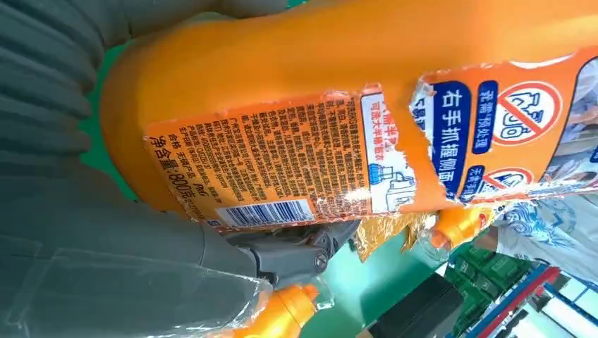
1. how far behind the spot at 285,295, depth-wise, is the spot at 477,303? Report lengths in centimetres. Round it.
roughly 214 centimetres
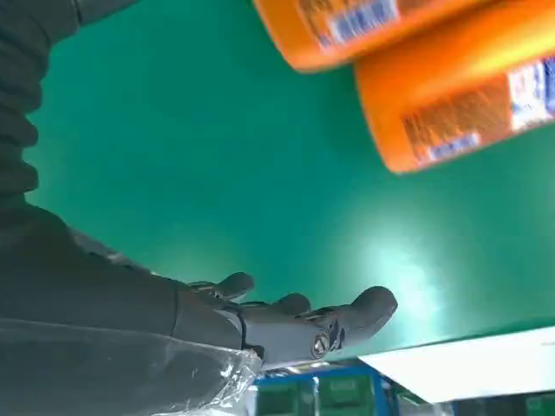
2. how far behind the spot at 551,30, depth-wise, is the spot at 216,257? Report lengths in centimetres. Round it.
roughly 28 centimetres
